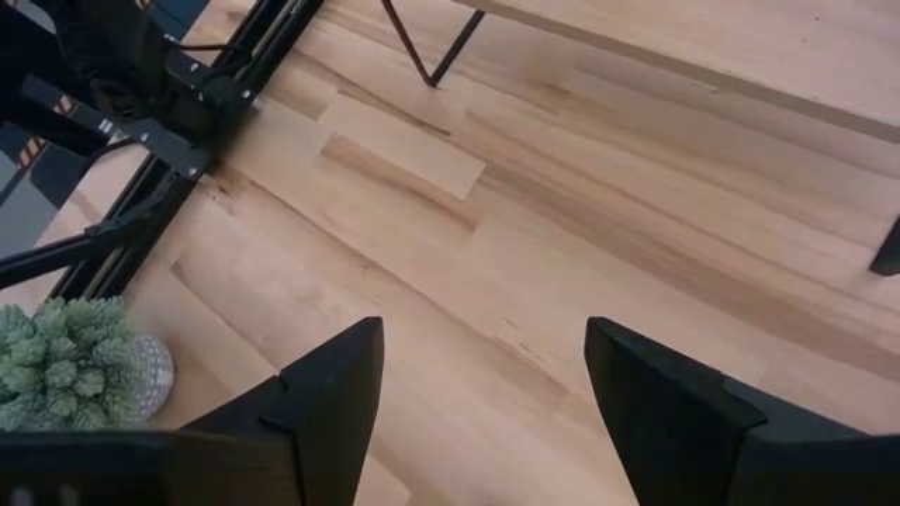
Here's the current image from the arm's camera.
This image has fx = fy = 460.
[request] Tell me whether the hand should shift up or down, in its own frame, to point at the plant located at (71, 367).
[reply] Down.
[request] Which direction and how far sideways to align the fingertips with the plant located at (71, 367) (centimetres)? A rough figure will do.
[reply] Left 32 centimetres.
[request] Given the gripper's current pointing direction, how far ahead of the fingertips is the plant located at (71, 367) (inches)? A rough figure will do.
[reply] 8 inches.
